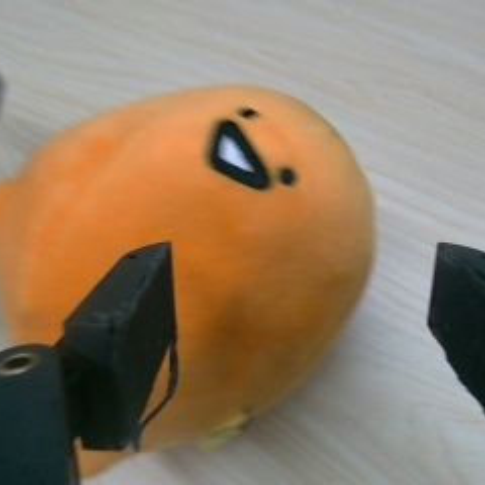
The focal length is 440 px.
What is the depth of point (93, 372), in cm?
6.5
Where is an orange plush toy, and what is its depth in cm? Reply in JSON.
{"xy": [211, 168], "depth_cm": 10.4}
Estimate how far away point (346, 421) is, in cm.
18.6
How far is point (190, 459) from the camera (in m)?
0.183
